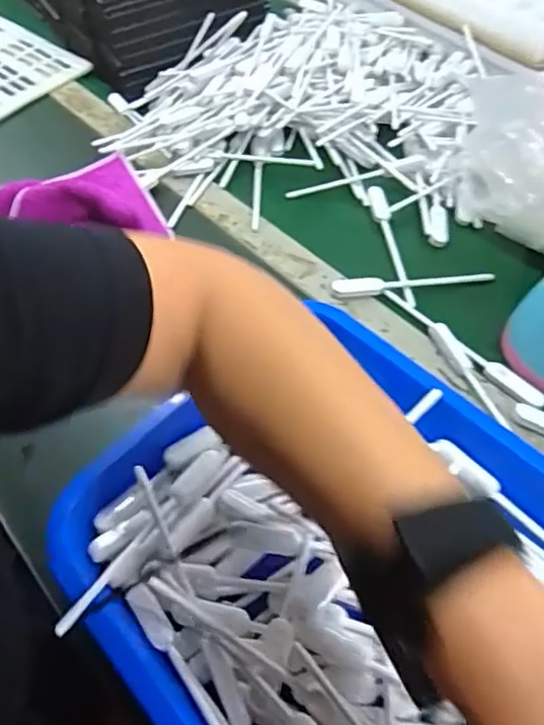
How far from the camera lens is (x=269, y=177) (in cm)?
59.5

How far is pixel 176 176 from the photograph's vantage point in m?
0.586

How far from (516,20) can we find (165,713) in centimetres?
70.0

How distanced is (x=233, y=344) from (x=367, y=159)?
410 mm

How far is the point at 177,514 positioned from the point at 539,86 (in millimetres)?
453

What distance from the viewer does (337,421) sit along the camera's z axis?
26.2cm

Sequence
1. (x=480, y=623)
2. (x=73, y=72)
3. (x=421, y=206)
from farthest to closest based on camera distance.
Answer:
(x=73, y=72) > (x=421, y=206) > (x=480, y=623)

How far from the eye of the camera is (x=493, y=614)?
0.233 m

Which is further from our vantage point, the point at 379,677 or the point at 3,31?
the point at 3,31

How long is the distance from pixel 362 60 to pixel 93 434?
0.501 m

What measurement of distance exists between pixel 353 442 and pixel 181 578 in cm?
17.2

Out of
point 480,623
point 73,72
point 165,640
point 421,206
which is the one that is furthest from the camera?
point 73,72

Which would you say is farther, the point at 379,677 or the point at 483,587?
the point at 379,677

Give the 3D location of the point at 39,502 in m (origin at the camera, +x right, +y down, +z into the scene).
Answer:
(-0.168, 0.097, 0.421)

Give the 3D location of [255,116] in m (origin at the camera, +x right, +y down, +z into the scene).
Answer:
(-0.018, -0.270, 0.607)

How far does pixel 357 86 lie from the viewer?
62.6cm

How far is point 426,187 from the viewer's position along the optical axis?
0.597 meters

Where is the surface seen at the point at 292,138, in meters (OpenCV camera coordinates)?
(0.021, -0.253, 0.632)

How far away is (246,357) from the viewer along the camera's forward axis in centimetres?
27.6

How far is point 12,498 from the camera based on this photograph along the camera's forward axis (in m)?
0.416

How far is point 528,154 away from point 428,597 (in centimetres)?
41.7

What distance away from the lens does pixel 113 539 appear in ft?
1.270

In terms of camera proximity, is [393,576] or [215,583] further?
[215,583]
